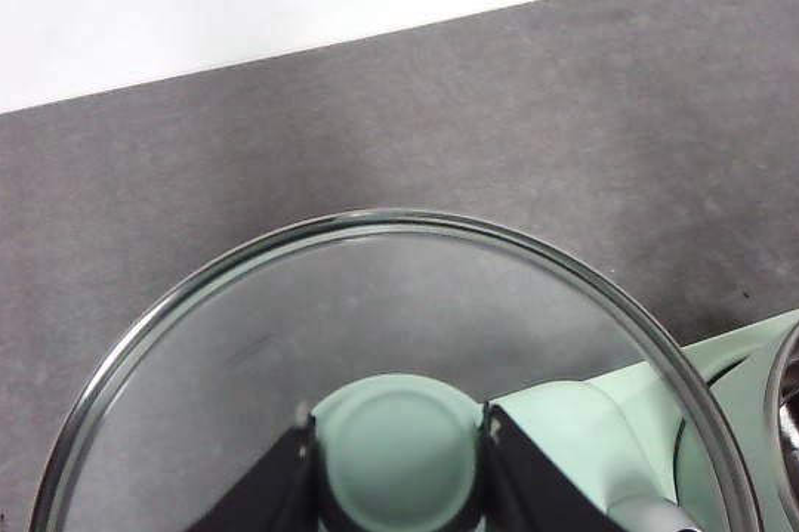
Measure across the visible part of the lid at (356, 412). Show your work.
Actual span ≈ 15.2 cm
Edge pixels: (70, 415), (716, 410)
Span in pixels = √((716 - 70)² + (415 - 410)²) = 646 px
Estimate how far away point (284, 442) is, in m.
0.106
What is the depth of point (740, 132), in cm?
50.5
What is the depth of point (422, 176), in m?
0.472
